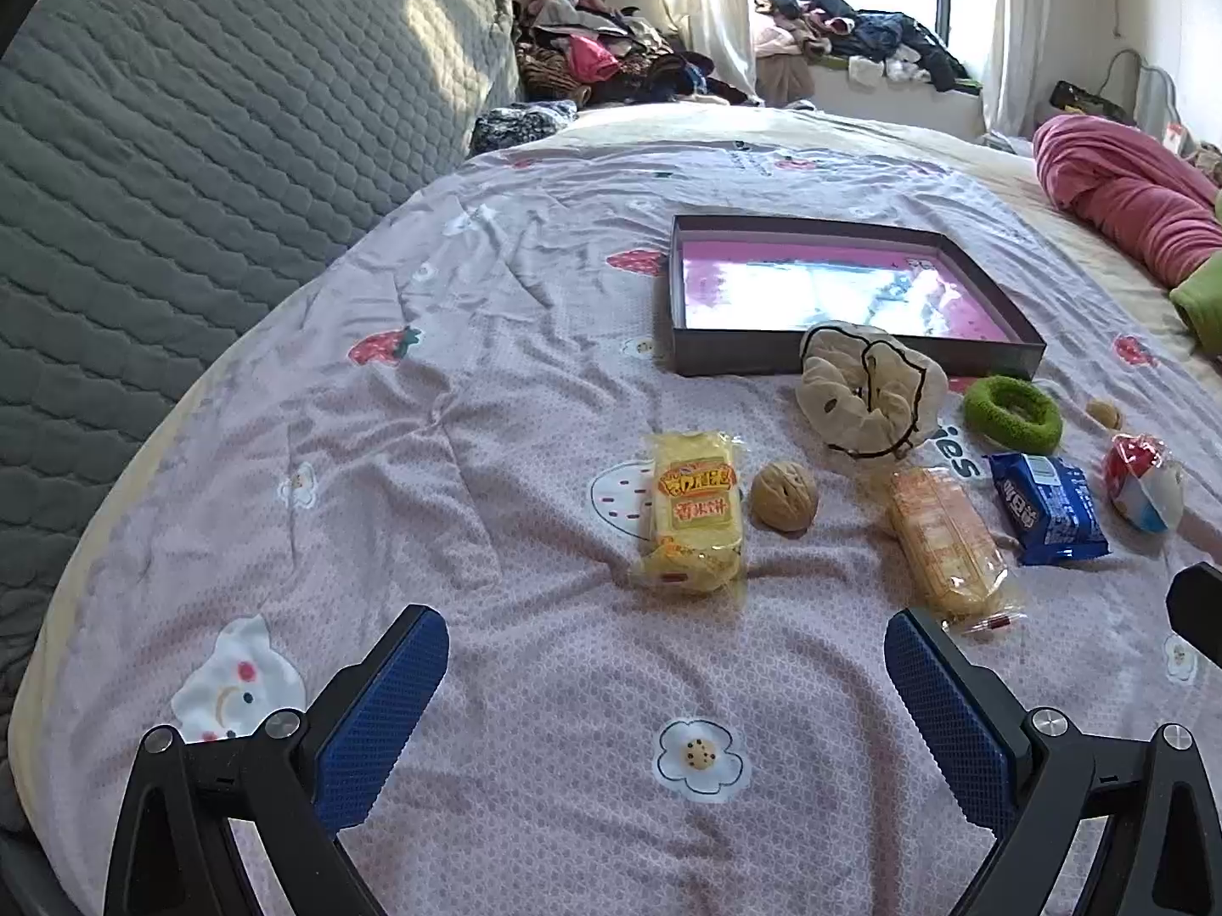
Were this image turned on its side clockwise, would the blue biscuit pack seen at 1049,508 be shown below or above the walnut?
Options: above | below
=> below
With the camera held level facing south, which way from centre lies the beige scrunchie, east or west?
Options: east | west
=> west
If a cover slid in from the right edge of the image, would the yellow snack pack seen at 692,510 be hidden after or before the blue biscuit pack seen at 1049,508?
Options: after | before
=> after
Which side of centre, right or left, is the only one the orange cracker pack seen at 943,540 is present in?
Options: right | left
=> right
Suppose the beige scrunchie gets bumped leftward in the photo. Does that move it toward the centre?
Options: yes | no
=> yes
